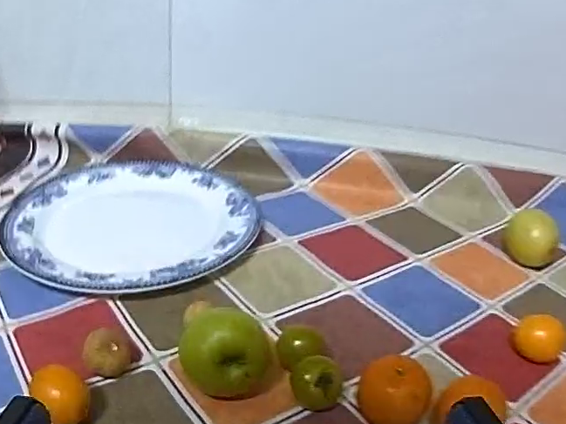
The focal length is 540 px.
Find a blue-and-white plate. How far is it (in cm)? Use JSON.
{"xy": [111, 227], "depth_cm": 44.4}
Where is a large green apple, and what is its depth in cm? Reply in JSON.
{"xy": [222, 349], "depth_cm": 27.5}
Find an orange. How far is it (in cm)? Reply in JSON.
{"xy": [397, 388], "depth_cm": 26.4}
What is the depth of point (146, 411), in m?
0.28
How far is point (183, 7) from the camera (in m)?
0.50
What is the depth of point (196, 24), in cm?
50.4
